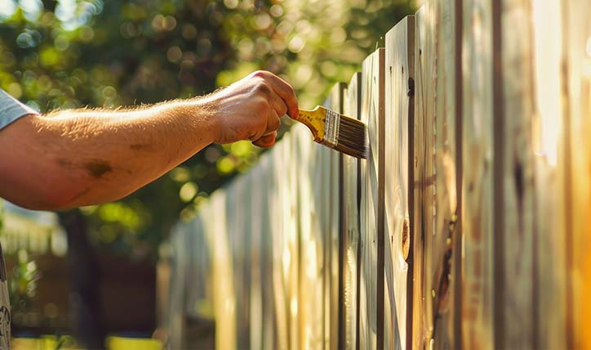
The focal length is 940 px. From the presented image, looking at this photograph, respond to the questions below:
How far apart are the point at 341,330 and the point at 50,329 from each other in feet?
16.3

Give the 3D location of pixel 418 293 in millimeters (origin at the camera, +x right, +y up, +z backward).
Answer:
(291, -281, -2227)

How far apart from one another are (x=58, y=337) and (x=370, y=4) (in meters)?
4.26

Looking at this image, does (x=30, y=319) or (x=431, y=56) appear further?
(x=30, y=319)

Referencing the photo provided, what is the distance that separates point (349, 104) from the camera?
3.39 meters

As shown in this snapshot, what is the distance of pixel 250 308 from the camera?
21.1 feet

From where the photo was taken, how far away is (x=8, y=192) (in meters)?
2.09

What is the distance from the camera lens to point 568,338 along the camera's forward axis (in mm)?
1438

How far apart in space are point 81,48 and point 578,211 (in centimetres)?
1025

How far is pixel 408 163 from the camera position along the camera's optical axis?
2344 mm

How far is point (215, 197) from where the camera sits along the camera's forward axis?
9039 mm

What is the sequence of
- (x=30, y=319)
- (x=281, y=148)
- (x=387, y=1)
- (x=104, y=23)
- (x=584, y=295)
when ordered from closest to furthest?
(x=584, y=295)
(x=281, y=148)
(x=30, y=319)
(x=387, y=1)
(x=104, y=23)

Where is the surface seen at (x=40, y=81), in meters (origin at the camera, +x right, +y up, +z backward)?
(-3.15, 1.15, -11.59)

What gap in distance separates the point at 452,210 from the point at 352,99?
1.45 m

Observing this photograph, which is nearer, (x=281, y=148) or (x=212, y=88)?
(x=281, y=148)

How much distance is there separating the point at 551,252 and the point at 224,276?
6.70 m

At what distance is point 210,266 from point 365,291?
6.47 meters

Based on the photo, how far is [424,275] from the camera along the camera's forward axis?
2154mm

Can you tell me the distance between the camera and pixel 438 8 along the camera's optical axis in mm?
2049

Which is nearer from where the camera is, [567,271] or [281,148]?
[567,271]

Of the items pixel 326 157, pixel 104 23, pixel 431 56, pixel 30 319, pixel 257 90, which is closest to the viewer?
pixel 431 56

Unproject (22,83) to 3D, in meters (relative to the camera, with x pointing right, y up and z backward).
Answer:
(-3.19, 1.06, -10.99)

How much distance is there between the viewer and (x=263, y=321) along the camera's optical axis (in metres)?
5.70
